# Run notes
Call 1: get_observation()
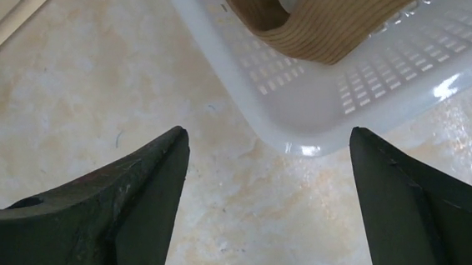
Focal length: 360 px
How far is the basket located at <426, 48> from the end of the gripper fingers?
13.7 cm
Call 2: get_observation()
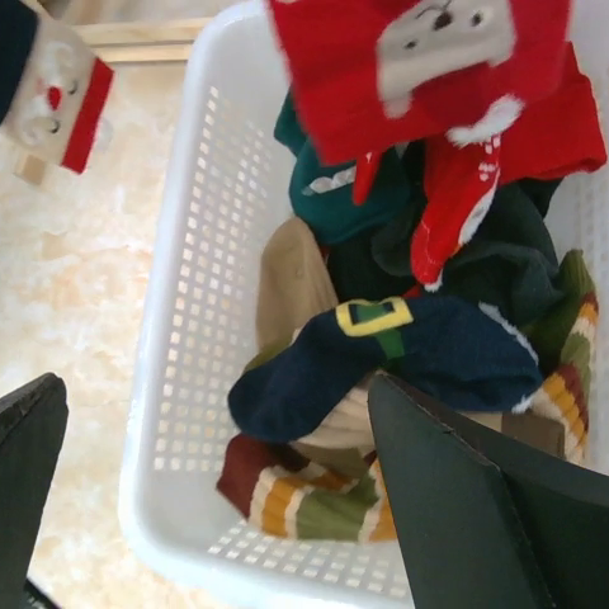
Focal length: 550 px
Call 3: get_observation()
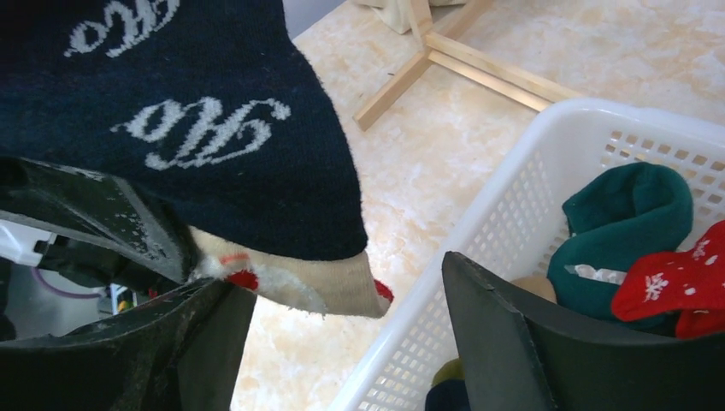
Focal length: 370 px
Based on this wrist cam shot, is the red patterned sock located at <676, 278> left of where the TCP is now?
no
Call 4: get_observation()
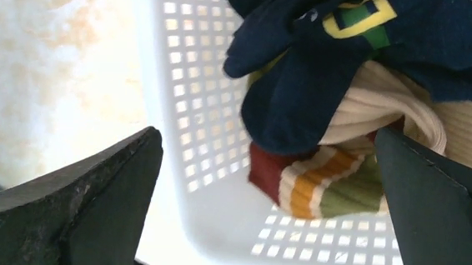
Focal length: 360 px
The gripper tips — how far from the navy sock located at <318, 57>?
8.1 cm
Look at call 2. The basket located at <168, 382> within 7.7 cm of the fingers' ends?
no
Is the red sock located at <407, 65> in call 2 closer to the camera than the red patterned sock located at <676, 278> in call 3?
yes
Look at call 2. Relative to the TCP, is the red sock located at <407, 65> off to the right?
yes
